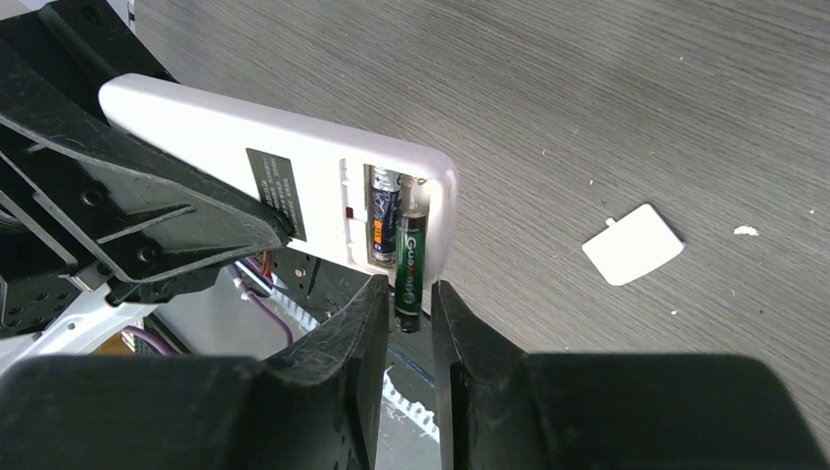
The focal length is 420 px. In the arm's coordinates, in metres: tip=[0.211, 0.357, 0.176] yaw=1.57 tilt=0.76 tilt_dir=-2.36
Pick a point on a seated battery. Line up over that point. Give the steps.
Seated battery: at (383, 220)
Where the gripper would land: (408, 284)
Error right in the image ≈ -0.005 m
Error up in the image ≈ 0.024 m
Image right, in the arm's axes = (cos(yaw), sin(yaw)) = (cos(1.57), sin(1.57)) = (0.001, 1.000)
Image up, in the arm's axes = (-sin(yaw), cos(yaw)) = (-1.000, 0.001)
Move = error right × image right + error up × image up = -0.005 × (0.001, 1.000) + 0.024 × (-1.000, 0.001) = (-0.024, -0.005) m
New position = tip + move = (0.211, 0.357) + (-0.024, -0.005) = (0.187, 0.352) m
Length of the move = √((-0.024)² + (-0.005)²) = 0.025 m
Lined up before the move (within 0.02 m)? 0.025 ≥ 0.02, so no
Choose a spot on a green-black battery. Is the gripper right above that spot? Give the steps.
Green-black battery: at (410, 259)
Where the gripper would land: (408, 284)
Error right in the image ≈ 0.005 m
Error up in the image ≈ 0.013 m
Image right, in the arm's axes = (cos(yaw), sin(yaw)) = (cos(1.57), sin(1.57)) = (0.001, 1.000)
Image up, in the arm's axes = (-sin(yaw), cos(yaw)) = (-1.000, 0.001)
Move = error right × image right + error up × image up = 0.005 × (0.001, 1.000) + 0.013 × (-1.000, 0.001) = (-0.013, 0.005) m
New position = tip + move = (0.211, 0.357) + (-0.013, 0.005) = (0.198, 0.362) m
Length of the move = √((-0.013)² + 0.005²) = 0.014 m
Lined up (within 0.02 m)? 0.014 < 0.02, so yes
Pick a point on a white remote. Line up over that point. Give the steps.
White remote: at (294, 147)
Where the gripper would land: (408, 284)
Error right in the image ≈ -0.027 m
Error up in the image ≈ 0.048 m
Image right, in the arm's axes = (cos(yaw), sin(yaw)) = (cos(1.57), sin(1.57)) = (0.001, 1.000)
Image up, in the arm's axes = (-sin(yaw), cos(yaw)) = (-1.000, 0.001)
Move = error right × image right + error up × image up = -0.027 × (0.001, 1.000) + 0.048 × (-1.000, 0.001) = (-0.048, -0.027) m
New position = tip + move = (0.211, 0.357) + (-0.048, -0.027) = (0.163, 0.330) m
Length of the move = √((-0.048)² + (-0.027)²) = 0.055 m
Lined up before the move (within 0.02 m)? 0.055 ≥ 0.02, so no
